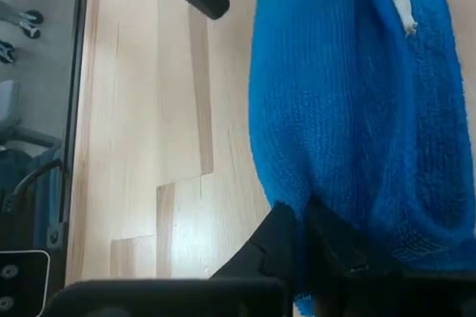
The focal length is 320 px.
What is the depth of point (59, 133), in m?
0.251
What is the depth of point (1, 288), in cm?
18.4
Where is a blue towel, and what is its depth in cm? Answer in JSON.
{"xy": [360, 143], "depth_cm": 9.6}
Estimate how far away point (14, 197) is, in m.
0.213
